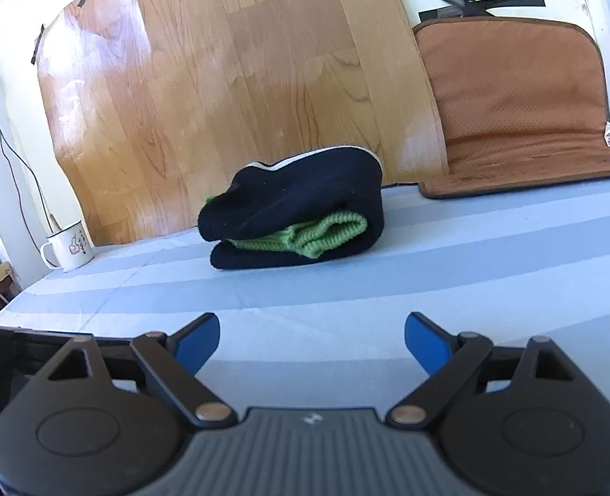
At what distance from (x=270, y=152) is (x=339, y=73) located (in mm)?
153

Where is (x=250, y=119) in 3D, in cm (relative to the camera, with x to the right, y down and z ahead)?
(-8.1, -18.6, 44.9)

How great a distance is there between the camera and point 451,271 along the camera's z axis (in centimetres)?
25.6

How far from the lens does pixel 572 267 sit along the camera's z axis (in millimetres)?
205

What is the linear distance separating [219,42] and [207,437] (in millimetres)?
486

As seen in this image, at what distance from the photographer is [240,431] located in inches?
2.04

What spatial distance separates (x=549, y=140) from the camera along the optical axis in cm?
35.5

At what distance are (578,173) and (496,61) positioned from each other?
0.597 ft

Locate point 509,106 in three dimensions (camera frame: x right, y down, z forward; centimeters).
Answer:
(27.6, -19.3, 35.5)

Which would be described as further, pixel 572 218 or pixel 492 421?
pixel 572 218

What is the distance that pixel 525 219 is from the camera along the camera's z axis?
0.27 meters

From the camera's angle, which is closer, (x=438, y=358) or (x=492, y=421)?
(x=492, y=421)

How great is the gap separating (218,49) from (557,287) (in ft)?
1.61

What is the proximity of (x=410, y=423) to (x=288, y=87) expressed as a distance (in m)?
0.45

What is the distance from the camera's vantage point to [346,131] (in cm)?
43.5

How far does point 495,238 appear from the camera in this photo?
0.27 m

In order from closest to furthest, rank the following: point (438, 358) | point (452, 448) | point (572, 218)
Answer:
point (452, 448) → point (438, 358) → point (572, 218)

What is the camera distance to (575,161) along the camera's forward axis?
0.33 meters

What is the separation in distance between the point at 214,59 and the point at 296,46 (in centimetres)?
12.1

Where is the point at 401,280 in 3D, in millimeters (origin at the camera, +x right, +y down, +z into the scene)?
(80, 27, 267)

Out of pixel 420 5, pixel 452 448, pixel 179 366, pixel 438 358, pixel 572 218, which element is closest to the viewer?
pixel 452 448

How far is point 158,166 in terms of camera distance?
0.51m

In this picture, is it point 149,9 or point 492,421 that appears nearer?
point 492,421
